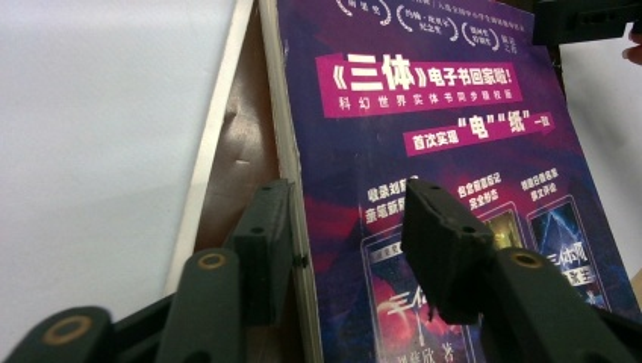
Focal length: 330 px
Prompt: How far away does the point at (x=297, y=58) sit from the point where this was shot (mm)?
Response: The distance from the camera to the point at (x=297, y=58) is 126 mm.

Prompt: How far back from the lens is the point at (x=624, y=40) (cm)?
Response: In camera coordinates, the point at (x=624, y=40) has a depth of 30.5 cm.

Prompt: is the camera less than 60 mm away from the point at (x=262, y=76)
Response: No.

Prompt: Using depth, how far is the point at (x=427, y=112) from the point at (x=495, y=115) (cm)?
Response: The Euclidean distance from the point at (x=427, y=112) to the point at (x=495, y=115) measures 5.5 cm.

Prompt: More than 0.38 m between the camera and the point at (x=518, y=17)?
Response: No.

